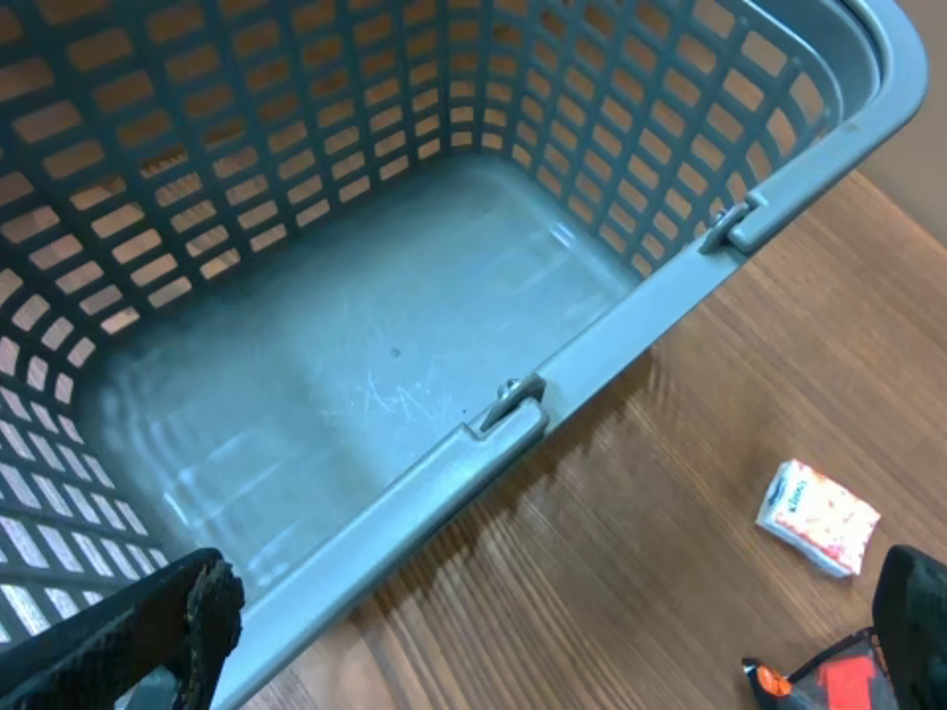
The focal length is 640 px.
Tell me how far the end effector's fingertips are from the blue-grey plastic basket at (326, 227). I need it in cm. 43.5 centimeters
